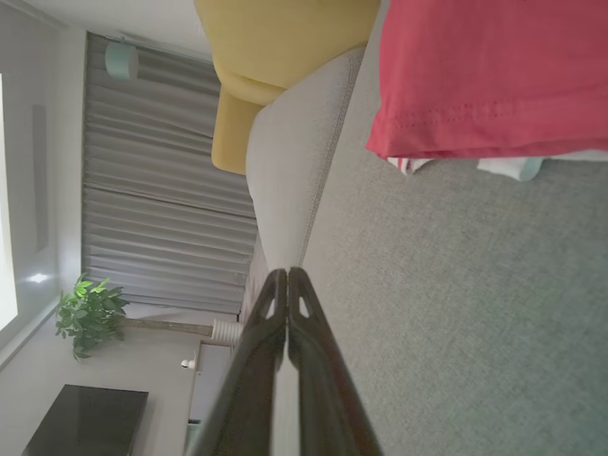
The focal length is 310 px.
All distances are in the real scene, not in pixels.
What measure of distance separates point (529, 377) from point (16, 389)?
3568mm

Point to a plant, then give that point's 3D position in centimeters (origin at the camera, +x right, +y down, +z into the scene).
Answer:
(87, 313), at (-209.8, 82.8, 282.5)

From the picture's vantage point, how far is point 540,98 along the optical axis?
0.106 metres

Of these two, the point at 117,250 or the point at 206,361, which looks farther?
the point at 117,250

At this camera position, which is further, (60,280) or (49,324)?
(60,280)

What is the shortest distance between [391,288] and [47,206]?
4.124 meters

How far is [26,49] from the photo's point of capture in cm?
247.8

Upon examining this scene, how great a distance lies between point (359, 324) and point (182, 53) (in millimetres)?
3631

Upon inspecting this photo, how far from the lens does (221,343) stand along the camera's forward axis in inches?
120.49

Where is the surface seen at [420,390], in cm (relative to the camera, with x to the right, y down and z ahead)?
(6.3, 8.7, 16.5)

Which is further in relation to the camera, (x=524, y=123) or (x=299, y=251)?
(x=299, y=251)

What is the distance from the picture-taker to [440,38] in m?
0.126

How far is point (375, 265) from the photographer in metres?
0.229

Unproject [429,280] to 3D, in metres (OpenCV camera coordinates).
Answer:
(0.070, 0.030, 0.177)

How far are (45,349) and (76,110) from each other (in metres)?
2.401

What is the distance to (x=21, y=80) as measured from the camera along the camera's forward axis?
8.208 ft

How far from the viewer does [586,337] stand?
0.106 meters

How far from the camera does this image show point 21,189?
273.3 centimetres
